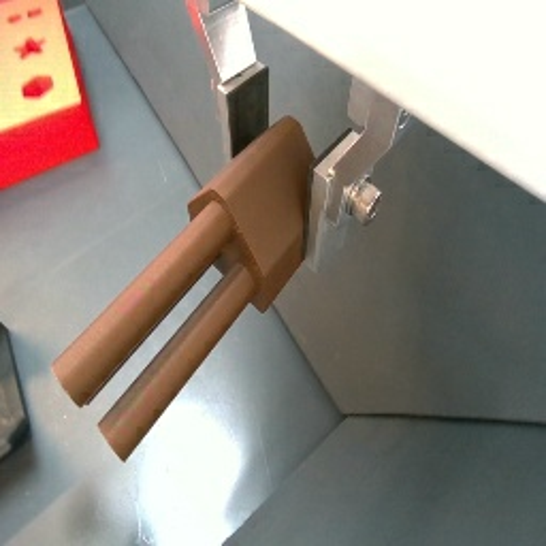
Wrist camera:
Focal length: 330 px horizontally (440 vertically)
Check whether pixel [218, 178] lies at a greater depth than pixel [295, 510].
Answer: No.
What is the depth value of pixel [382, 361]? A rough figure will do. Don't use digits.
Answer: Twenty-four centimetres.
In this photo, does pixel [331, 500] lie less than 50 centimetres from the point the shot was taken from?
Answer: Yes.
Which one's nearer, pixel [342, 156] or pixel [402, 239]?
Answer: Pixel [342, 156].
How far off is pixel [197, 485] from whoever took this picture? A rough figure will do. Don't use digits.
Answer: Twenty-four centimetres.
